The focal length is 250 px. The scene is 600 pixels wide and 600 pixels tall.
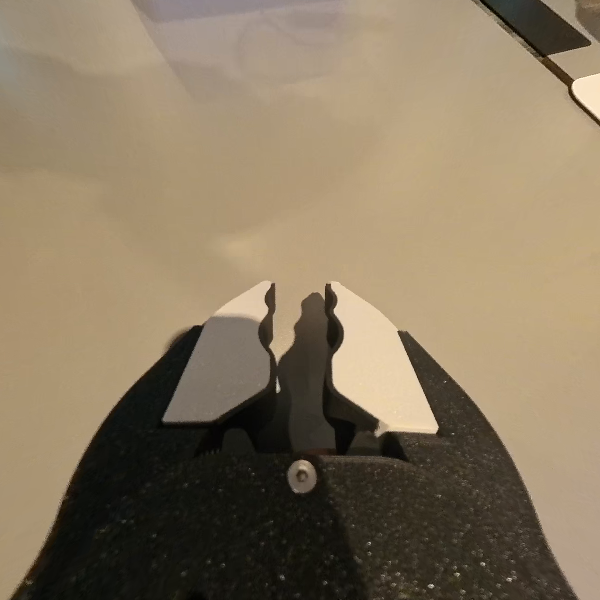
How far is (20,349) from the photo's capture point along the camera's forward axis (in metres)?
0.137

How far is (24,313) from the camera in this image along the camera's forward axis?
0.470 feet

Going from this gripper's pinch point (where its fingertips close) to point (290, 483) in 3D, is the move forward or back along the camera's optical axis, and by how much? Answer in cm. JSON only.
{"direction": "back", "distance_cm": 9.4}

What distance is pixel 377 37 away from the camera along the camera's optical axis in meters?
0.278

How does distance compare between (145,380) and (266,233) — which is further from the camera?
(266,233)

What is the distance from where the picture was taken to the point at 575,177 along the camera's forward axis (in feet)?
0.770

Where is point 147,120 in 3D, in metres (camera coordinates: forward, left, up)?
(0.201, 0.122, 0.144)

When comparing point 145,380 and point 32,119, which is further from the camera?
point 32,119

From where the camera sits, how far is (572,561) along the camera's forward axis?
13.1 centimetres

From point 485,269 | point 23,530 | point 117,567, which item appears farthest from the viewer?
point 485,269

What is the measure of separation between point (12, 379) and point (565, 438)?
31.5 cm

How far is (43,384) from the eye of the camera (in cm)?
13.2

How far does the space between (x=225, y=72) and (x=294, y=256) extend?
19.8 centimetres

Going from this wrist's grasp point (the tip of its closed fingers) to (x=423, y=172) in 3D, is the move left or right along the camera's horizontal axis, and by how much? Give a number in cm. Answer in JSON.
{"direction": "right", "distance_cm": 10.7}

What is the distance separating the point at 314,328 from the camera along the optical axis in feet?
0.523

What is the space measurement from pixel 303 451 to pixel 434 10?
50.0 centimetres

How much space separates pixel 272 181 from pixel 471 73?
0.271 m

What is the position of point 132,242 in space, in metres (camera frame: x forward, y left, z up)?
(0.165, 0.110, 0.038)

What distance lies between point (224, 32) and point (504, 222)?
319 mm

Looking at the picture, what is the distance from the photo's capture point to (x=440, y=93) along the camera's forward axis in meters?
0.256

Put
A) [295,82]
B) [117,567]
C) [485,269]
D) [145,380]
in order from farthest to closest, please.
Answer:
[295,82], [485,269], [145,380], [117,567]

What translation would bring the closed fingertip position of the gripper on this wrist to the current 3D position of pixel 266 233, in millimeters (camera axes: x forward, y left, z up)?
(36, 24, 36)

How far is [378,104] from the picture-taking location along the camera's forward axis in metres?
0.240

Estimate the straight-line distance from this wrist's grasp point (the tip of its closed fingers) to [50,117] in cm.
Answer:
23.4

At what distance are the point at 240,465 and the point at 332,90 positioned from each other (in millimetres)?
302

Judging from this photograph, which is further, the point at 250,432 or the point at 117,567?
the point at 250,432

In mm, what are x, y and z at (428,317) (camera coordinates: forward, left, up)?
(170, -87, -12)
